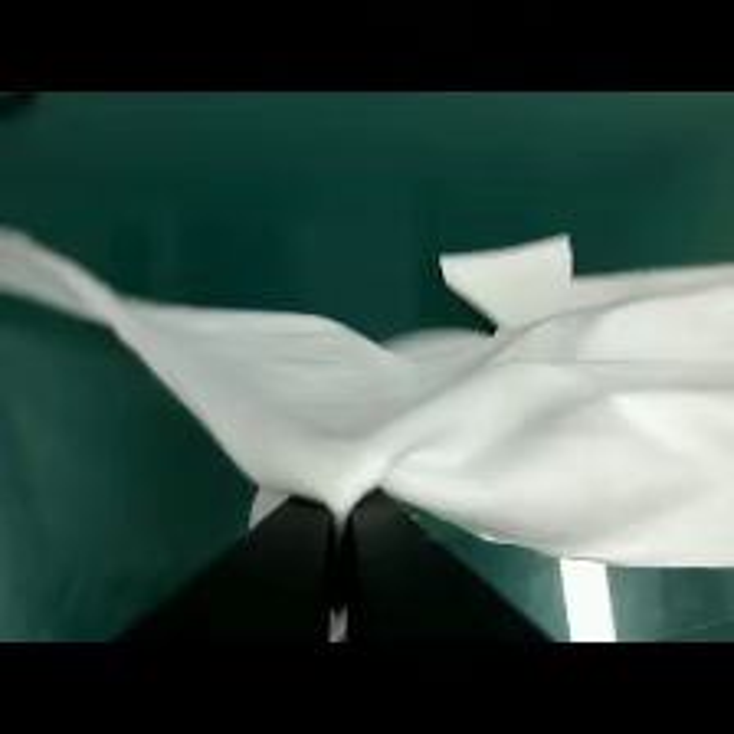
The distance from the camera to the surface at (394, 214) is 61.1 centimeters.
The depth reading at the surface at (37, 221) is 56.8 centimeters.
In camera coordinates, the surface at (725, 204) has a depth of 59.8 centimeters.
